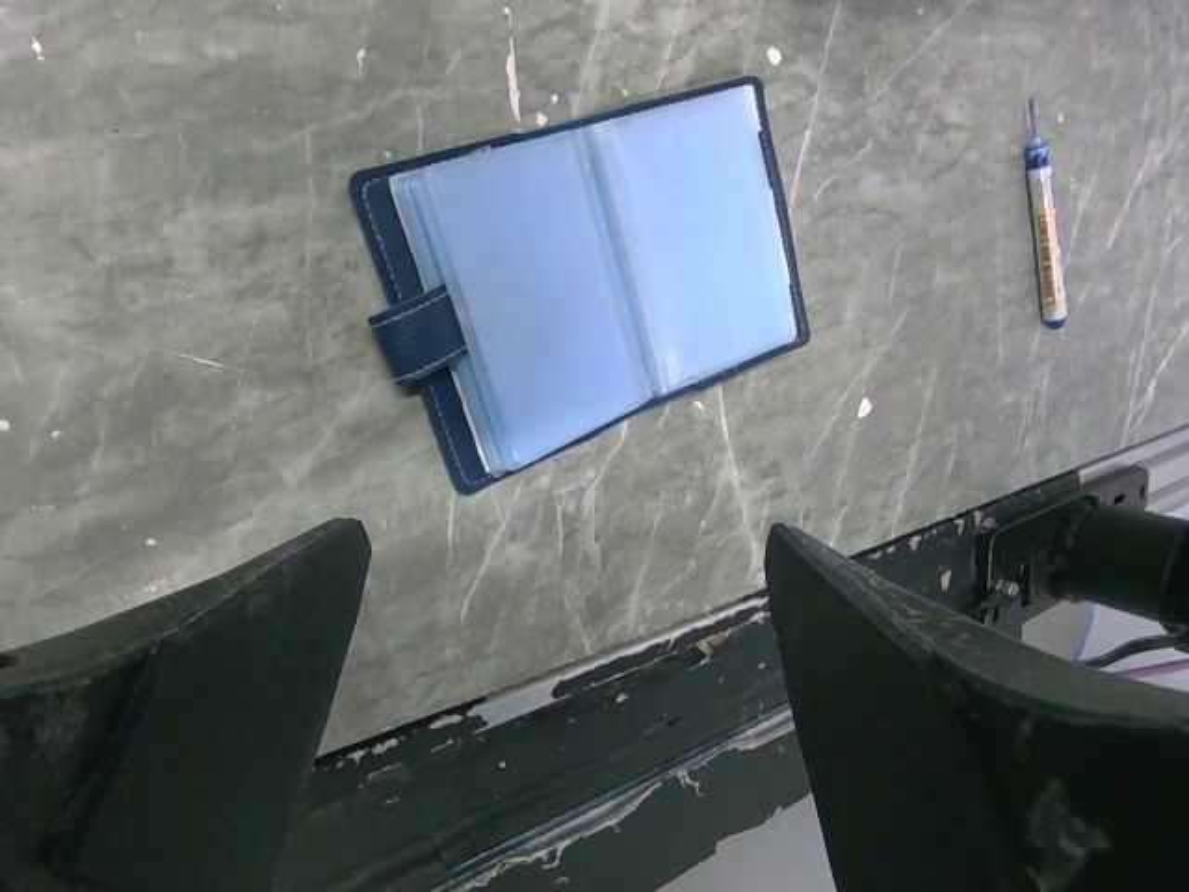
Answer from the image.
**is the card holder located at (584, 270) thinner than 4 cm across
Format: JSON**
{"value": false}

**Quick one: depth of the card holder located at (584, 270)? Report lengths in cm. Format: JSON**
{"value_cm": 24.0}

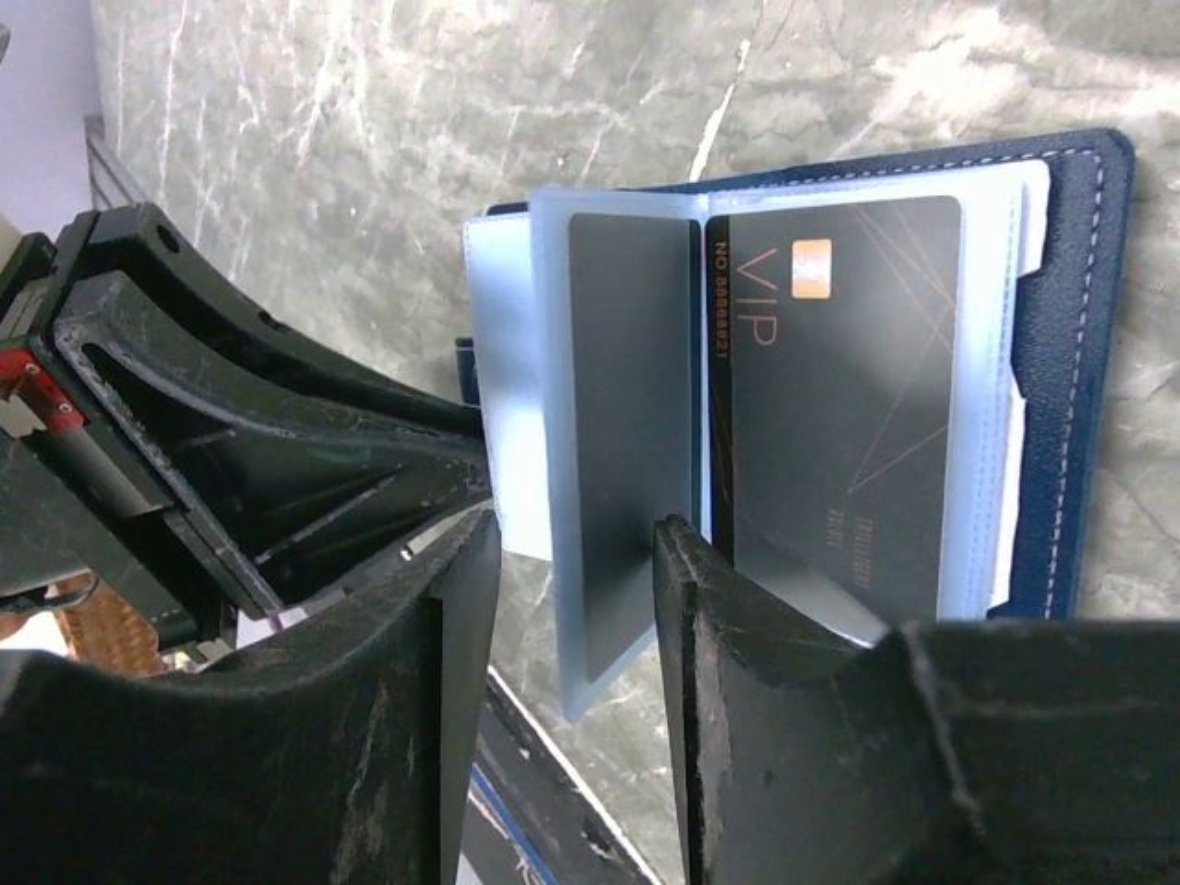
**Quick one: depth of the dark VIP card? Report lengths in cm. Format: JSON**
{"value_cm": 13.6}

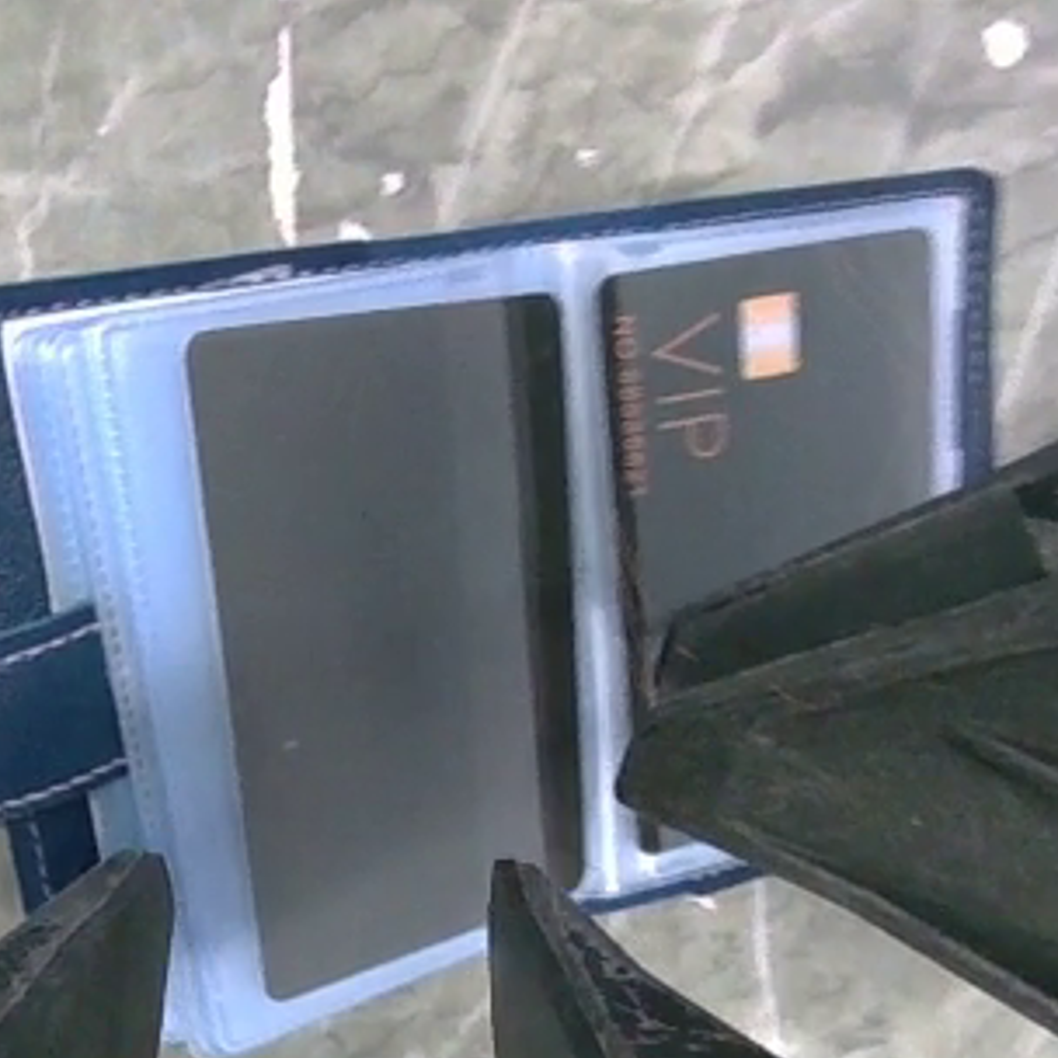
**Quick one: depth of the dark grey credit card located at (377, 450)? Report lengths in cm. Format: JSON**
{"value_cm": 16.9}

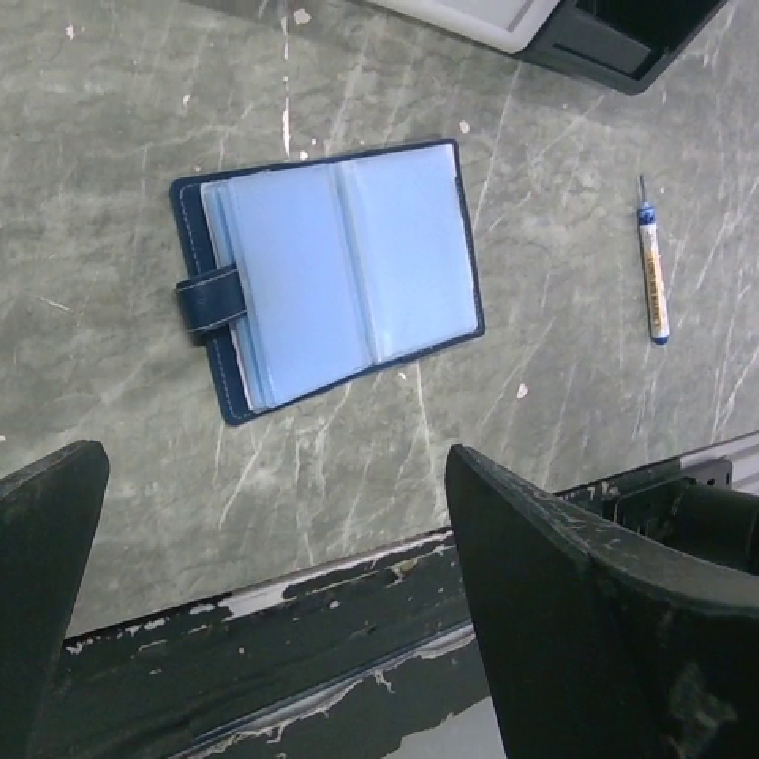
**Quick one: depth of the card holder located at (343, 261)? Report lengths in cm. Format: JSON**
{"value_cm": 28.0}

